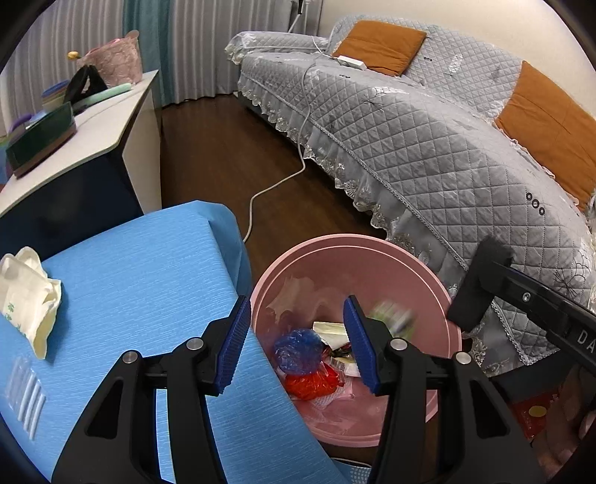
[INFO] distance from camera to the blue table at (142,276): 18.3 cm
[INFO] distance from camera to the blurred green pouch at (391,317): 32.5 cm
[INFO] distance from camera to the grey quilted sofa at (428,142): 38.7 cm
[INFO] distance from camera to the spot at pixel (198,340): 7.6 cm
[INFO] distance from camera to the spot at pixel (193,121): 123.8 cm
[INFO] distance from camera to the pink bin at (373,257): 30.3 cm
